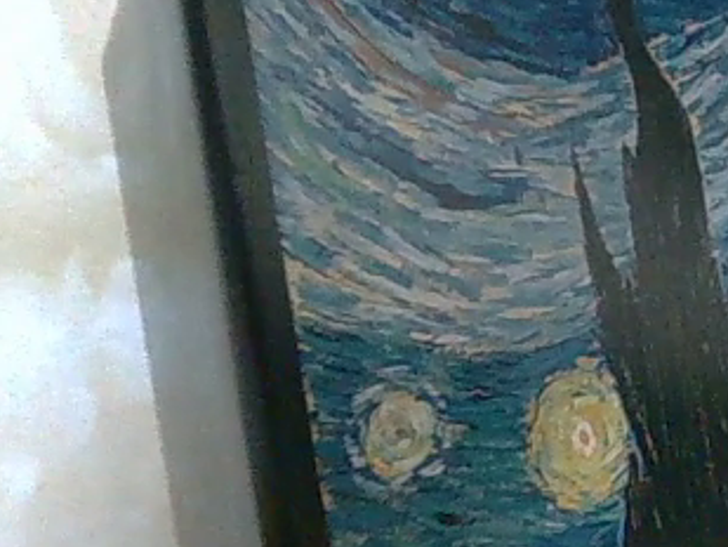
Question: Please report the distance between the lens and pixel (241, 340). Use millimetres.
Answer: 90

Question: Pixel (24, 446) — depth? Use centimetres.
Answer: 16.1

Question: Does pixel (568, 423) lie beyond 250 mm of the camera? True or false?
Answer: False.

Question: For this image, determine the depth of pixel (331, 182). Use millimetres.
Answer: 92

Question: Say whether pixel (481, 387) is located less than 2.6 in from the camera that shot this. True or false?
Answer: False.

